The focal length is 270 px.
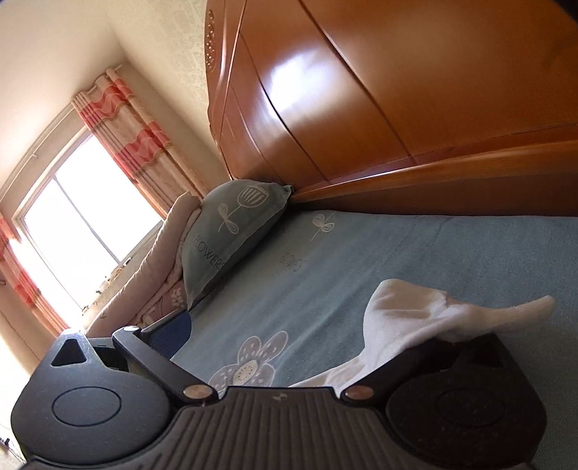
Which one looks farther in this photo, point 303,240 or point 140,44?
point 140,44

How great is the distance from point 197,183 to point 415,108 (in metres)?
2.277

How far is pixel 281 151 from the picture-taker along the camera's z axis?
2.074 feet

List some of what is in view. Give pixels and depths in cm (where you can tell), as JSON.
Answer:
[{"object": "headboard", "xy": [400, 107], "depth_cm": 25.2}, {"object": "cuff", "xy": [429, 317]}]

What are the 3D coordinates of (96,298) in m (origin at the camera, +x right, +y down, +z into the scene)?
(-1.919, 0.607, 2.187)

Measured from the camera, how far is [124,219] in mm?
2321

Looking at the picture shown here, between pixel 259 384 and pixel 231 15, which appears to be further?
pixel 231 15

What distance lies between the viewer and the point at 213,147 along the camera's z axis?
7.524ft

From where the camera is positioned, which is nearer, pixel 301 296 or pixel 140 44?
pixel 301 296

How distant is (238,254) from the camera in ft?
2.491

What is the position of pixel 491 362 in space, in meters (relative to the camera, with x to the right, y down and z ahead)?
(0.065, 0.039, 0.062)

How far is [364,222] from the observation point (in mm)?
428

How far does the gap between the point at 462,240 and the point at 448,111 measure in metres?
0.123

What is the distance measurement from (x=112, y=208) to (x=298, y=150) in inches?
96.72

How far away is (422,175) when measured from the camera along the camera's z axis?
26.5 centimetres

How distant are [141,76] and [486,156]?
2.988 m

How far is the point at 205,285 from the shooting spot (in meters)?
0.724

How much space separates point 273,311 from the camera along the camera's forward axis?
0.415 metres
